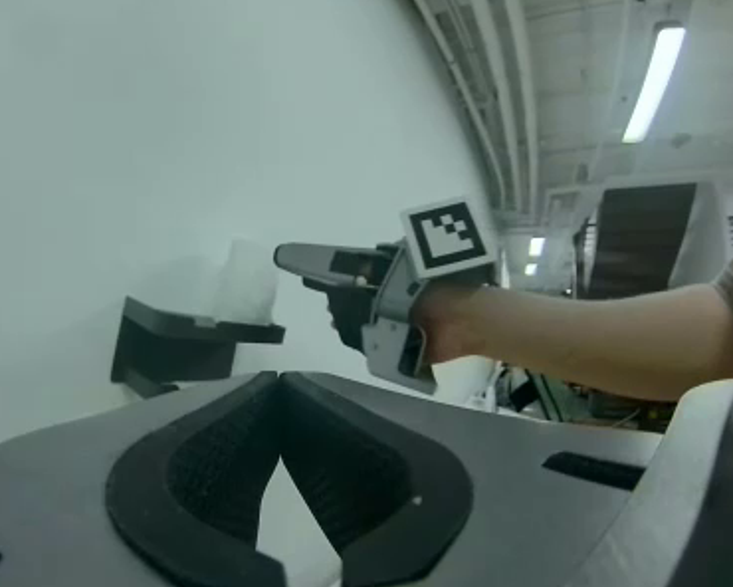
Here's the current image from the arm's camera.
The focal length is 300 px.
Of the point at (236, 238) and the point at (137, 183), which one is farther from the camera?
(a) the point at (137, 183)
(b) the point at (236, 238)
(b)
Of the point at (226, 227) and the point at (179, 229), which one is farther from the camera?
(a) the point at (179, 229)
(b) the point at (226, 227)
(b)
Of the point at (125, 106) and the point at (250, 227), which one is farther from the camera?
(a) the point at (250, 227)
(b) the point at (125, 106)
(a)
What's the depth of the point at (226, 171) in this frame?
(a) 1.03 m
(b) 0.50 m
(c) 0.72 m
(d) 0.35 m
(d)
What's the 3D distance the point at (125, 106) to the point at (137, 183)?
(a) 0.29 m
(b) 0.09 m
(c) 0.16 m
(b)
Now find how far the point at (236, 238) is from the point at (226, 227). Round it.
0.02 m
